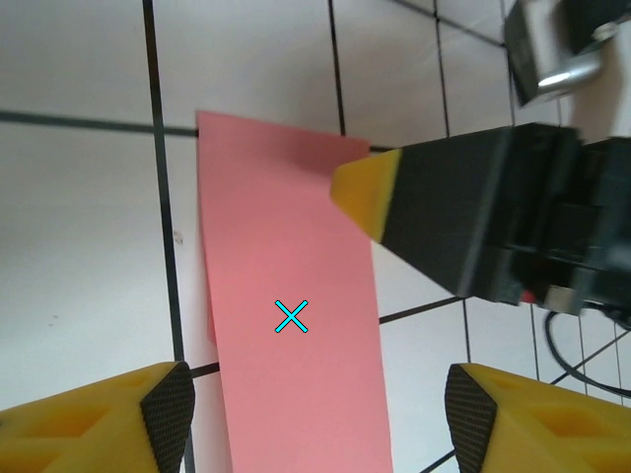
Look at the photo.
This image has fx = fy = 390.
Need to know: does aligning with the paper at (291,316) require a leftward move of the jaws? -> Yes
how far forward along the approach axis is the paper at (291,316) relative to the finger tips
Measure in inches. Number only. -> 3.3
